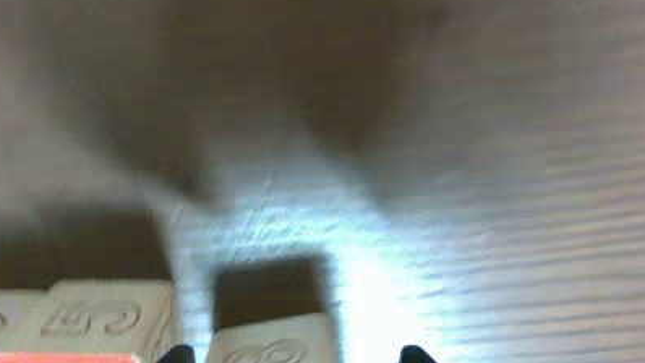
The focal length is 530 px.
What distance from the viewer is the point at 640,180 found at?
0.406ft

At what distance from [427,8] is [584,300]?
81mm

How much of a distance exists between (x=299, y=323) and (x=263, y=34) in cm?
6.8

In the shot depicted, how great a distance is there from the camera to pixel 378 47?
11.3 centimetres

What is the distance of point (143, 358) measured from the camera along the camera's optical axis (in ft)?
0.334

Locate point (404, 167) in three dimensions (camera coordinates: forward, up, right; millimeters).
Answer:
(121, 3, 18)

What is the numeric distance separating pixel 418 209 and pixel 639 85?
54mm

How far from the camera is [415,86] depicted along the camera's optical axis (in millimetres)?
115

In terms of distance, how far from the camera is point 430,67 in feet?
0.375

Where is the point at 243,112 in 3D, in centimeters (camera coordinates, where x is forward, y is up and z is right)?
(11.5, 1.5, -1.7)

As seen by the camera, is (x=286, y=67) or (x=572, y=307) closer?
(x=286, y=67)

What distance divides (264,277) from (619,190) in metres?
0.085

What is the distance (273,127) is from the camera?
0.117m

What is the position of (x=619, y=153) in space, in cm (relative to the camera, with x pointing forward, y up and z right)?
(12.2, 0.6, 6.7)

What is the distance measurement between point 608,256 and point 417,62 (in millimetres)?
67

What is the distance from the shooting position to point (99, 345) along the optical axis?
0.102 meters

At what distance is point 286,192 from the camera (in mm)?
121

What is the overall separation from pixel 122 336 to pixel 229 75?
0.194 ft

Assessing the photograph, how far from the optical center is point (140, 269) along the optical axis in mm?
126
